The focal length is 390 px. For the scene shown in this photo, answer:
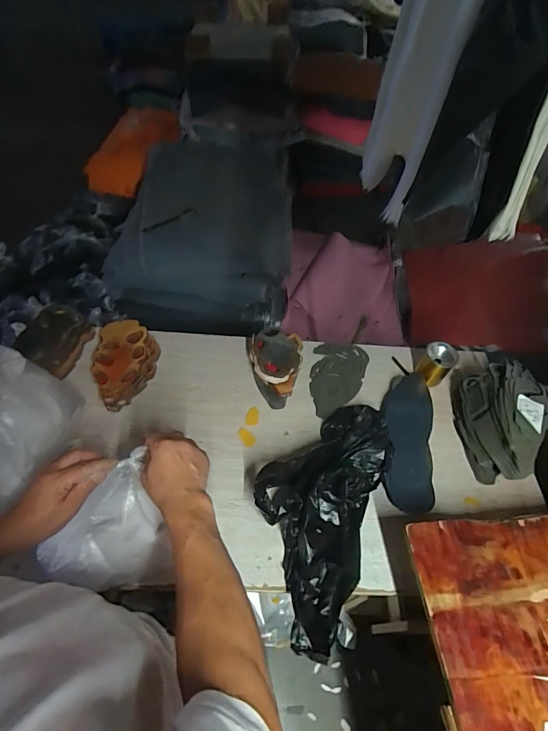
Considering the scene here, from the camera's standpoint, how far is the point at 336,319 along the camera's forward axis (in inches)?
74.36

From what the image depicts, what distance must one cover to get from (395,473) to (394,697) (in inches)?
33.39

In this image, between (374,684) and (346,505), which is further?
(374,684)

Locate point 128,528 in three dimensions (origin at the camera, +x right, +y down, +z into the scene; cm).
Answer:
(-22.2, 24.8, 60.2)

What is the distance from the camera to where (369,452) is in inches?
30.62

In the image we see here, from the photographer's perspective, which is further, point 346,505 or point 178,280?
point 178,280

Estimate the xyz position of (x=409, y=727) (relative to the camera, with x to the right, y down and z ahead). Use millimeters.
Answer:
(385, 1030, 1122)

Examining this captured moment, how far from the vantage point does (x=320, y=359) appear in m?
1.012

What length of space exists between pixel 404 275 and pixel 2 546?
70.52 inches

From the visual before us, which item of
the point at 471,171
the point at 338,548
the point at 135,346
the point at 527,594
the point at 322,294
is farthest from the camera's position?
the point at 322,294

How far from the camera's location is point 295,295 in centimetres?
188.8

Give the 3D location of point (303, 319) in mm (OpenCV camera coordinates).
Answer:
(142, -221, 1880)

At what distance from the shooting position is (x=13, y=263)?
186.0 centimetres

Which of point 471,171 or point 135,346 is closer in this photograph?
point 471,171

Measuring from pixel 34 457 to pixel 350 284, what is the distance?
1.562 meters

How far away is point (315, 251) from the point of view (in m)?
2.096

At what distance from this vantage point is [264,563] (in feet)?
2.337

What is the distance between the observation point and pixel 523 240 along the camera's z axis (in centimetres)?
185.7

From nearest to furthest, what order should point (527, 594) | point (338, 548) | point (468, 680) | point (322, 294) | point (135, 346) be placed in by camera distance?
point (468, 680), point (527, 594), point (338, 548), point (135, 346), point (322, 294)

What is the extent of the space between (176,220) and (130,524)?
1.160 meters

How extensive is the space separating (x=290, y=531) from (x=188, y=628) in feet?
1.218

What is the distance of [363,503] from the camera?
0.779m

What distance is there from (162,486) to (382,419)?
1.653 feet
